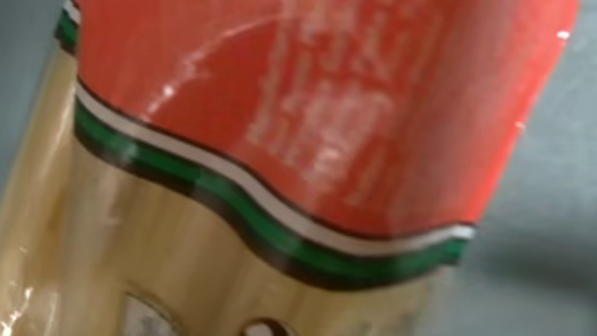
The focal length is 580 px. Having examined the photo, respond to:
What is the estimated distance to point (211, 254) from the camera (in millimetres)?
67

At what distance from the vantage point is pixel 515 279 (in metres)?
0.105

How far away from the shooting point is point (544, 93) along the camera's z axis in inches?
3.88

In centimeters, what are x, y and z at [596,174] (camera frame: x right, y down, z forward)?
(5.1, 0.1, 9.8)

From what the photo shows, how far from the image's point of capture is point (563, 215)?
0.331 feet

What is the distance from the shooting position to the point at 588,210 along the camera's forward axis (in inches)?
3.92

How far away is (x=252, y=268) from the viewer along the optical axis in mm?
66

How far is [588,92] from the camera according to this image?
0.097 m

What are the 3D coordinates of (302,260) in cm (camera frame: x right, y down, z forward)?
(0.1, 1.1, 6.6)

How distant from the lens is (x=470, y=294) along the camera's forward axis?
108 millimetres

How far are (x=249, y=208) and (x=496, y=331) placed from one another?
0.217 ft

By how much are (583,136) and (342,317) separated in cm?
5.7

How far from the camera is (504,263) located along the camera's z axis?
0.105m

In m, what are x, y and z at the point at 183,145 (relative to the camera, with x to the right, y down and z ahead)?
(-0.013, -0.002, 0.065)

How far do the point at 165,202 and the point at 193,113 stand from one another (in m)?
0.011

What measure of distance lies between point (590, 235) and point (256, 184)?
0.067 m
